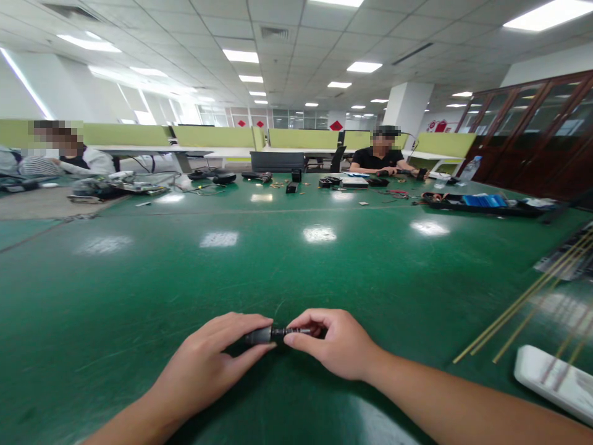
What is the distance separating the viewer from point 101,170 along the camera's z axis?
172.1 cm

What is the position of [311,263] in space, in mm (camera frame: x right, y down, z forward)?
(39, 135, 468)

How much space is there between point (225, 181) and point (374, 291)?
106.3 centimetres

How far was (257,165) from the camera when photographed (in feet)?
5.264

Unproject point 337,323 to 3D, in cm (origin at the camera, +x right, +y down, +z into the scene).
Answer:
(5.4, 17.6, 24.7)

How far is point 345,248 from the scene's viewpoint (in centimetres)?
52.6

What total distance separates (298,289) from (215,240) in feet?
1.046

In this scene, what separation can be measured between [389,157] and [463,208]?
1.059m

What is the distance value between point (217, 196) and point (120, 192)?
42.6 centimetres

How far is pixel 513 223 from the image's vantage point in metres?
0.670

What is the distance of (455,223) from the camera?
2.172ft

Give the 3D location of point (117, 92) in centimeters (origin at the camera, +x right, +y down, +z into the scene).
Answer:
(-591.2, -572.4, 694.9)

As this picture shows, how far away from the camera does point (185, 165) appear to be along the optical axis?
163.45 inches

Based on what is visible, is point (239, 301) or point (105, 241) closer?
point (239, 301)

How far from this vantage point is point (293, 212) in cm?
77.1

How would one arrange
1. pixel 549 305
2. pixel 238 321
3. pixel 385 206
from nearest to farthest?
pixel 238 321
pixel 549 305
pixel 385 206

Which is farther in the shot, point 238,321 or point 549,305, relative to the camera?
point 549,305

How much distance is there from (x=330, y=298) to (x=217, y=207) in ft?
2.175

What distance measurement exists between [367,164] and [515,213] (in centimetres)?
115.3

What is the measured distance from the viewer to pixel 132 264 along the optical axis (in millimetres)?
479

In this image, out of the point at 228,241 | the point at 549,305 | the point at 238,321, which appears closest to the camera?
the point at 238,321

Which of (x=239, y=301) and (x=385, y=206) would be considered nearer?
(x=239, y=301)

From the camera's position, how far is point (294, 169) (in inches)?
45.26
